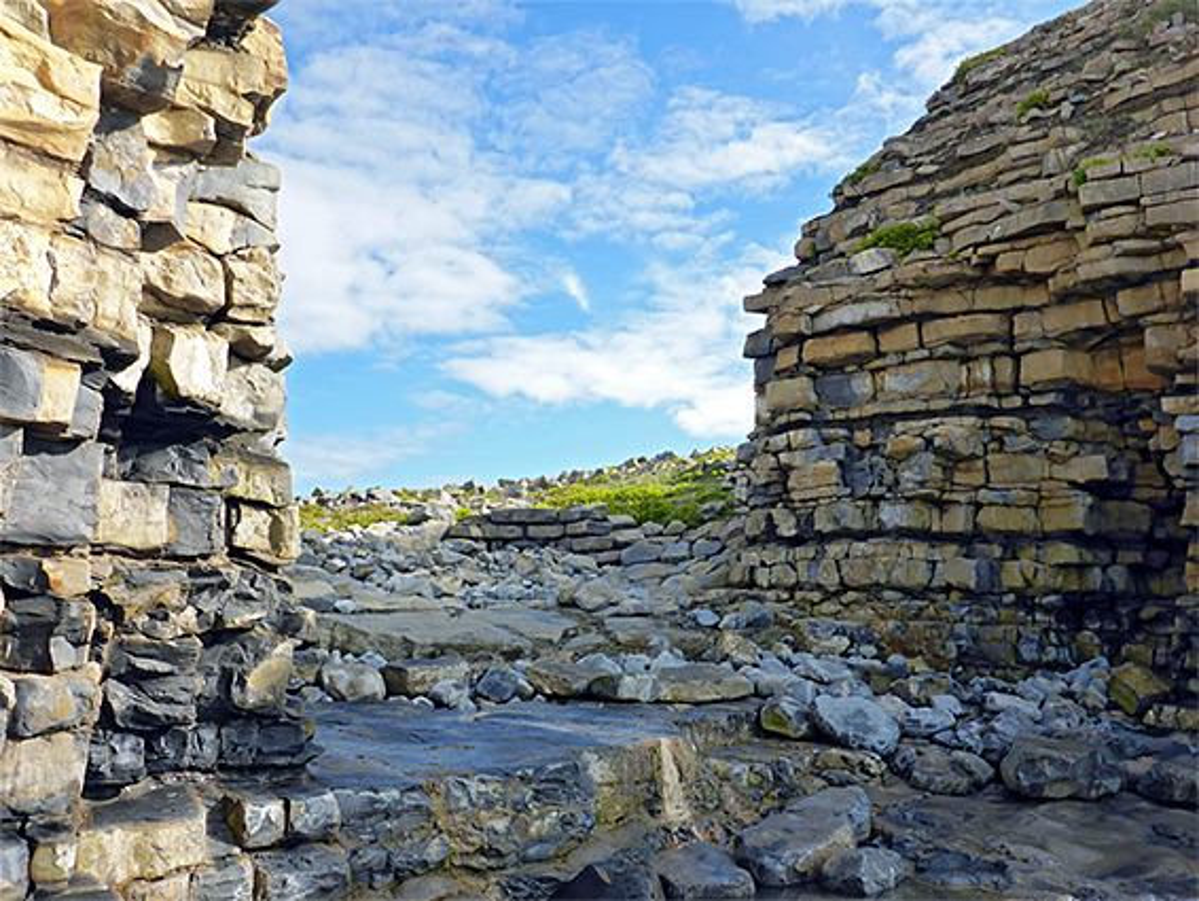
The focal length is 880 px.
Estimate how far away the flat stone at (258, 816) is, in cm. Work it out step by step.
Edge pixels: (224, 818), (285, 818)
True span: about 29.4 cm
Span in pixels = 285 - 224 = 61 px
Distance from the camera = focal length * true span / span in pixels = 880 * 29.4 / 61 = 424.1 cm
